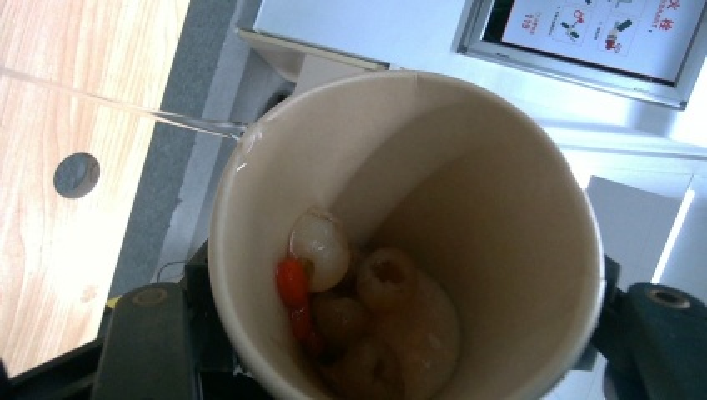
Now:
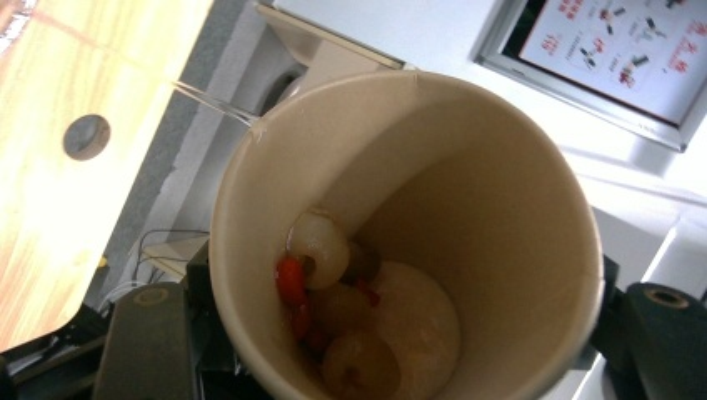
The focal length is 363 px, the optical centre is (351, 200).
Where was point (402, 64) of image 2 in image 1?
[387, 65]
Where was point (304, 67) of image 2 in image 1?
[292, 84]
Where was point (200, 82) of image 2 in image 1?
[194, 113]
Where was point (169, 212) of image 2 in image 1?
[181, 244]
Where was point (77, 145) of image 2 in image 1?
[70, 184]
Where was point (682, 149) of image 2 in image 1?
[683, 106]
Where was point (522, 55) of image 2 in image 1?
[504, 38]
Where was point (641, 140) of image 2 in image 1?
[638, 103]
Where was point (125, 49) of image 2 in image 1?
[102, 86]
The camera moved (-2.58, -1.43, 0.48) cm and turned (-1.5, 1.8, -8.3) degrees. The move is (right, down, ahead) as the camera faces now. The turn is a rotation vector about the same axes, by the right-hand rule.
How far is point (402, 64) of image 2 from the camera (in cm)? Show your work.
Same point in image 1: (387, 65)
Lens distortion: small
Without the rotation = (387, 65) rotated by (1.5, -1.8, 8.3) degrees = (396, 60)
Parallax in x = 396 - 402 = -6 px, too small to triangulate
Depth ≈ 141.9 cm
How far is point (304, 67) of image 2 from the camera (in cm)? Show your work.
Same point in image 1: (292, 84)
Lens distortion: small
Without the rotation = (292, 84) rotated by (1.5, -1.8, 8.3) degrees = (298, 65)
Parallax in x = 298 - 304 = -6 px, too small to triangulate
Depth ≈ 215.4 cm
